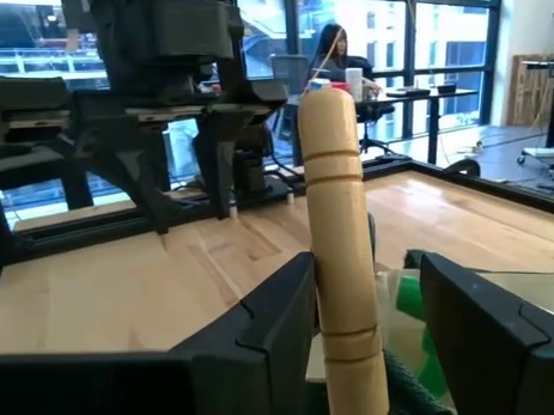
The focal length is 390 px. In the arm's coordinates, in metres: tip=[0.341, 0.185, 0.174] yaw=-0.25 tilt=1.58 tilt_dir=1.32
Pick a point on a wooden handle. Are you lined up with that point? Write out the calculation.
Wooden handle: at (355, 371)
Going straight down, the gripper lands at: (373, 266)
Offset right in the image ≈ -0.007 m
Offset up in the image ≈ -0.016 m
Image right, in the arm's axes = (cos(yaw), sin(yaw)) = (cos(-0.25), sin(-0.25)) = (0.969, -0.247)
Image up, in the arm's axes = (-sin(yaw), cos(yaw)) = (0.247, 0.969)
Move = offset right × image right + offset up × image up = -0.007 × (0.969, -0.247) + (-0.016) × (0.247, 0.969) = (-0.011, -0.014) m
New position = tip + move = (0.341, 0.185) + (-0.011, -0.014) = (0.330, 0.171) m
Length of the move = √((-0.011)² + (-0.014)²) = 0.018 m
Lined up (within 0.02 m)? 0.018 < 0.02, so yes
